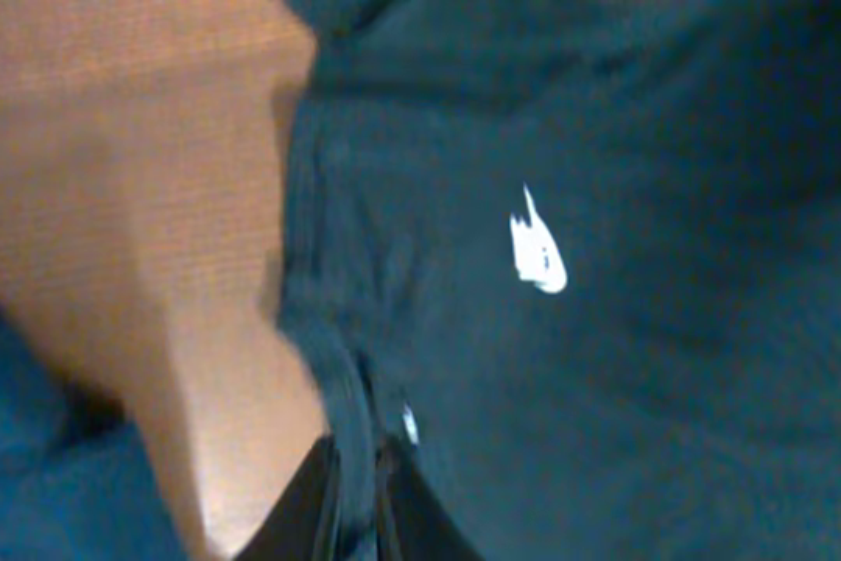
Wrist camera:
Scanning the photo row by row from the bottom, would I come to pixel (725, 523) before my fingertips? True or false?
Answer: True
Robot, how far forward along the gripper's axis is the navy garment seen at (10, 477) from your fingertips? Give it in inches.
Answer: 2.9 in
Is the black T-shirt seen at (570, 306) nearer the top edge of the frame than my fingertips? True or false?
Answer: True
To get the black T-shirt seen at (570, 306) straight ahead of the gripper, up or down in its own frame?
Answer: Down
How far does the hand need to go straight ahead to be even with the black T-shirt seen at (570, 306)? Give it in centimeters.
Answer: 16.2 cm
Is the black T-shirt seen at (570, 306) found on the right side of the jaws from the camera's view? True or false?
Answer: True
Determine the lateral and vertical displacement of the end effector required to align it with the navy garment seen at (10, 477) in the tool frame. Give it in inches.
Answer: Left 5.5 in; down 3.4 in
